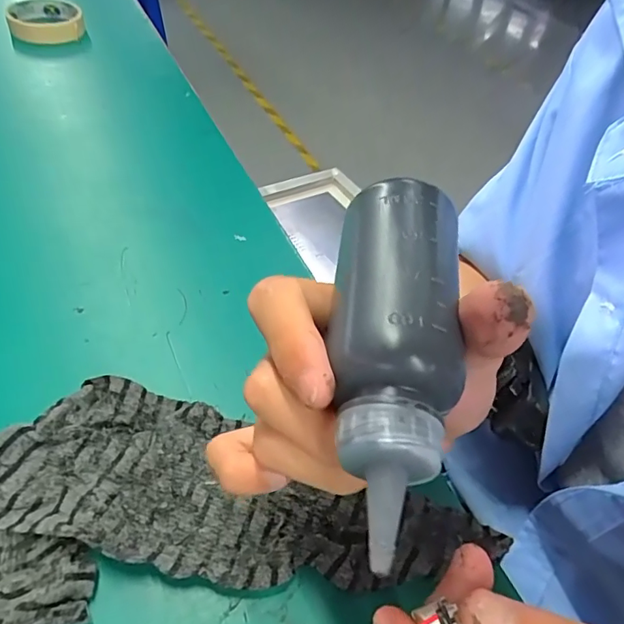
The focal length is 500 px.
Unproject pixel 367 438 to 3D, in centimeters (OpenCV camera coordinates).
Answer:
(1.4, 3.3, 13.0)

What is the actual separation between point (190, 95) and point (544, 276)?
0.416 metres

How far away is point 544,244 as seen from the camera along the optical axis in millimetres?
302

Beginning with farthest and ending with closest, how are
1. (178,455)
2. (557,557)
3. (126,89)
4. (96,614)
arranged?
(126,89)
(557,557)
(178,455)
(96,614)

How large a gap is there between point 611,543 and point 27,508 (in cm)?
29.5

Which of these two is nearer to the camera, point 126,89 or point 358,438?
point 358,438

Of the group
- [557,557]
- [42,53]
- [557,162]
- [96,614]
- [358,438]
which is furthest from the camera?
[42,53]

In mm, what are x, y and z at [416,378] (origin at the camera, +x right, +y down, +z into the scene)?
(30, 19, 140)

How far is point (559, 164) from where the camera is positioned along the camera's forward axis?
284 mm

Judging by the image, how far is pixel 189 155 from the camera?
0.479 metres

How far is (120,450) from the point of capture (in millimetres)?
260

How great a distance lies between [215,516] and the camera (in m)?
0.244

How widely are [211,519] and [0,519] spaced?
9.7 cm

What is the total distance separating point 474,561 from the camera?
0.506 feet

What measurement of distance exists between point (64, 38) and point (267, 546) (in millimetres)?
645

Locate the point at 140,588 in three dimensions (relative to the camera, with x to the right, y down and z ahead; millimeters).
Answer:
(-79, 127, 229)

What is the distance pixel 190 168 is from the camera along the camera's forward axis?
0.474 metres

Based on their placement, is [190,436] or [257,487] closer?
[257,487]

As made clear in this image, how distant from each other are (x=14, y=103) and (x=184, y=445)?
43.3cm

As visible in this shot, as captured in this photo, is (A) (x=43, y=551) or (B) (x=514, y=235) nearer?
(A) (x=43, y=551)

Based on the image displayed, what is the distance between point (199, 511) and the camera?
9.65 inches

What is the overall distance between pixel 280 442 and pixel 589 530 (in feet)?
0.683

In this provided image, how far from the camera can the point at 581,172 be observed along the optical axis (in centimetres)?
27.5
